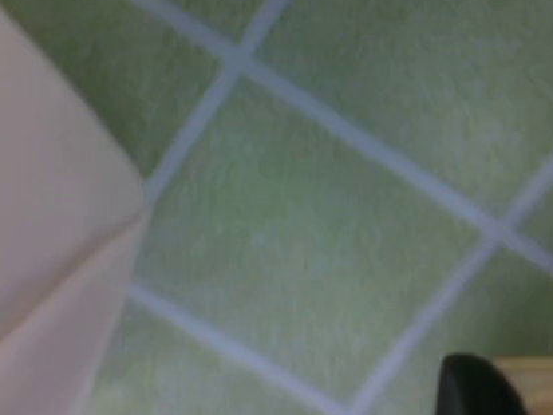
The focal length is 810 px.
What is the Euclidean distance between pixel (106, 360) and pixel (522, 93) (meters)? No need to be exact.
around 0.09m
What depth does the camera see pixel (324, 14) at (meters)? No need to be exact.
around 0.13m
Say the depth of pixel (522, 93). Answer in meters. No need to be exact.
around 0.14m
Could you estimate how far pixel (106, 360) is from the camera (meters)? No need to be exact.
around 0.15m
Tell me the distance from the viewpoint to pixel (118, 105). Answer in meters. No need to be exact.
around 0.13m
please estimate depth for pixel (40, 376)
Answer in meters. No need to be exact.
around 0.14m
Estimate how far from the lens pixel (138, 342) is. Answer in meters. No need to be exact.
around 0.15m
